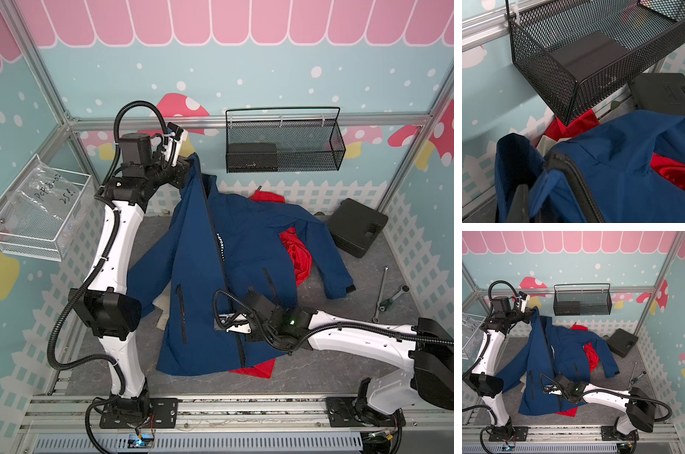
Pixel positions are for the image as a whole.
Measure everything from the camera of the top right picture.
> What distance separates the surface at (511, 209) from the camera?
75 mm
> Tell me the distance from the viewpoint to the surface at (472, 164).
400 mm
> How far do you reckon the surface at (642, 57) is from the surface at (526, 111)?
283 mm
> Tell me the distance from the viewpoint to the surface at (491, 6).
248 mm
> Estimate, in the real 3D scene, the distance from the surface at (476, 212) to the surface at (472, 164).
136 mm
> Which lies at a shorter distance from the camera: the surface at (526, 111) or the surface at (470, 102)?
the surface at (470, 102)
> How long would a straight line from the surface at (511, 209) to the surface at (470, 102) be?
295 mm
